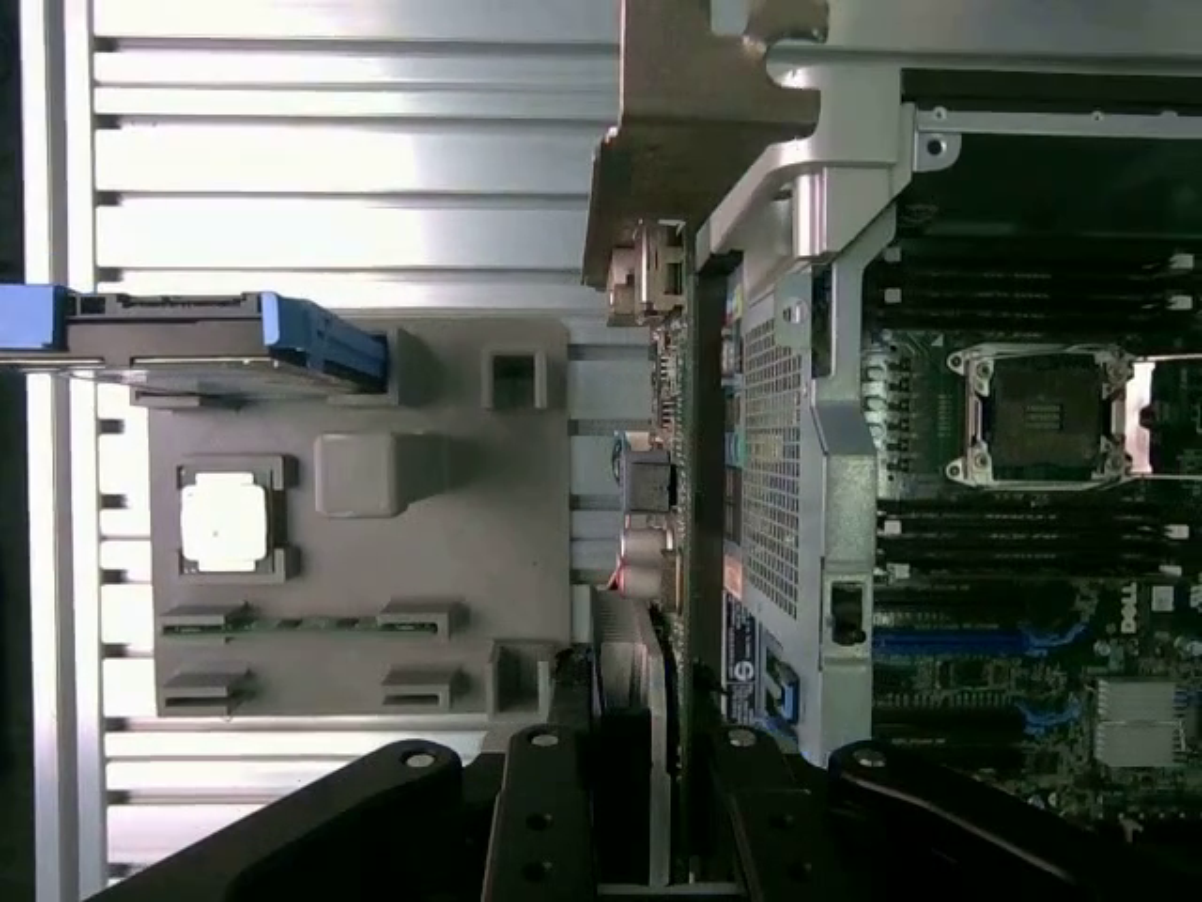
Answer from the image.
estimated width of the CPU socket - 81 mm.
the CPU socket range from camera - 378 mm.
